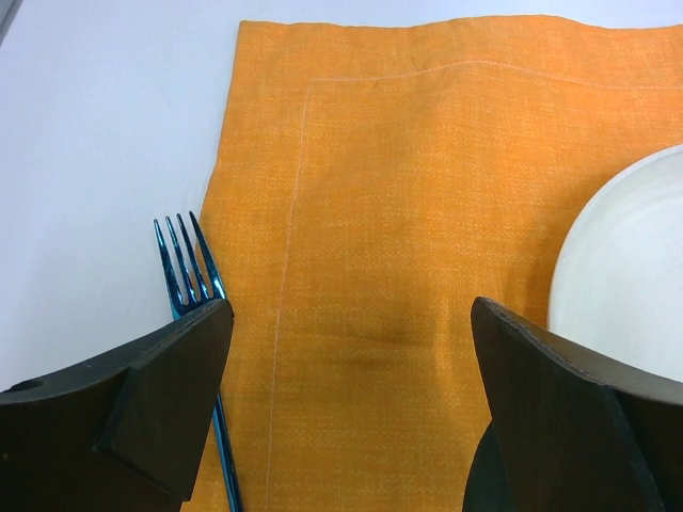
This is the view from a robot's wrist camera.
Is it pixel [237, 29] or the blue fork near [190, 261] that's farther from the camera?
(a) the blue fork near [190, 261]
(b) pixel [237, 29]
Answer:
b
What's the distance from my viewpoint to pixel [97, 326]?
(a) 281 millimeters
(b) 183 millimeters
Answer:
b
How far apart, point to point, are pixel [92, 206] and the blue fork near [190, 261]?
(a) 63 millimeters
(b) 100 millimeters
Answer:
a
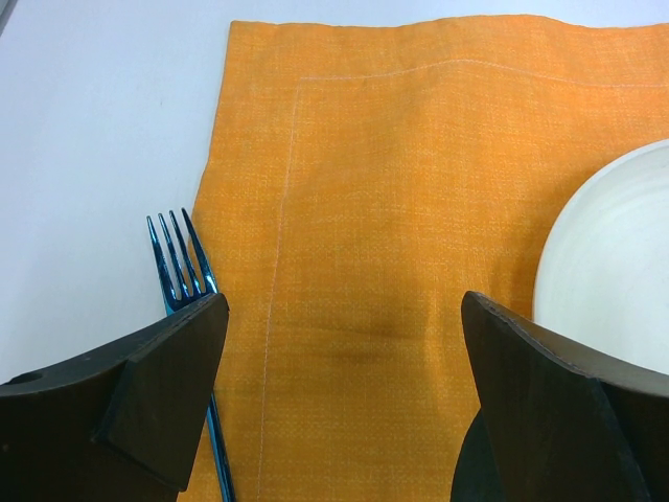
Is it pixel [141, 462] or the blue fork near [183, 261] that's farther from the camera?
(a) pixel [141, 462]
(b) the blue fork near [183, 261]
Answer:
b
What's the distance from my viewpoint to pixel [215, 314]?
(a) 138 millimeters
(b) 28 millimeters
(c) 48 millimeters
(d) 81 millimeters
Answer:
a
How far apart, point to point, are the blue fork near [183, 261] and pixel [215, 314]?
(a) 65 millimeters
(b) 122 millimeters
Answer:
a
